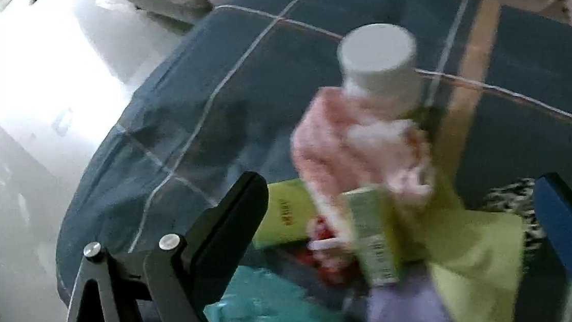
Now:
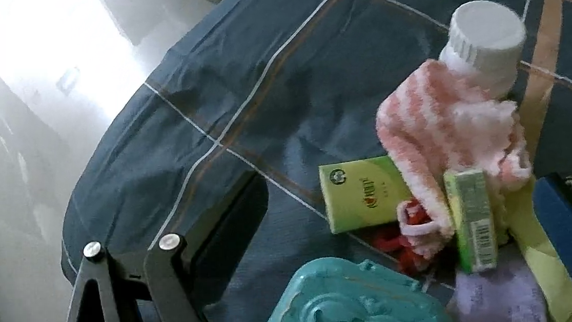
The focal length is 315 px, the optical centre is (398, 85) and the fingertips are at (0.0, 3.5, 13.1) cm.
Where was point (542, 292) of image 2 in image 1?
[449, 308]
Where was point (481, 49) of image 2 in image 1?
[363, 73]
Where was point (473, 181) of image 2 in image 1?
[360, 199]
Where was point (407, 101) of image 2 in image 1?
[311, 126]
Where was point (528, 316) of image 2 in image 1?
out of view
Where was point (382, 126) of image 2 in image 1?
[296, 151]
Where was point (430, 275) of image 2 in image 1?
[352, 288]
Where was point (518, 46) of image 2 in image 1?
[406, 66]
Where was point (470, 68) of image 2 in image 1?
[361, 92]
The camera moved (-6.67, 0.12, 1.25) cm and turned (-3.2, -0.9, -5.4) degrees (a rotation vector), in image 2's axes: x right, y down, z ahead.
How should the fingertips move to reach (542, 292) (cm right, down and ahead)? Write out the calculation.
In image 1: (449, 308)
Lens distortion: too large to triangulate
Estimated depth ≈ 14.6 cm
Right of the camera ≈ 8.7 cm
Down from the camera ≈ 12.5 cm
From the fingertips = (right, down, depth) - fingertips = (8.7, 12.5, 14.6) - (0.0, 3.5, 13.1) = (8.7, 9.0, 1.5) cm
Between the fingers? no
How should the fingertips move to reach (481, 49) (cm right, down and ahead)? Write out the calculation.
In image 1: (363, 73)
Lens distortion: small
With the camera's turn undone = (363, 73) rotated by (3.2, 0.9, 5.4) degrees = (370, 52)
Shift in x = 370 - 481 = -111 px
Pixels from centre = 370 - 398 = -28 px
Depth = (focal length × move right - pixels from centre × move ahead) / shift = (315 × (-6.67) - (-28) × 1.25) / (-111) = (-2101.05 - (-35)) / (-111) = -2066.05 / (-111) = 18.6 cm
Right of the camera = (x - centre x) × depth / focal length = (481 - 398) × 18.6 / 315 = 4.9 cm
Down from the camera = (y - centre y) × depth / focal length = (49 - 85) × 18.6 / 315 = -2.1 cm
From the fingertips = (right, down, depth) - fingertips = (4.9, -2.1, 18.6) - (0.0, 3.5, 13.1) = (4.9, -5.6, 5.5) cm
Between the fingers? no
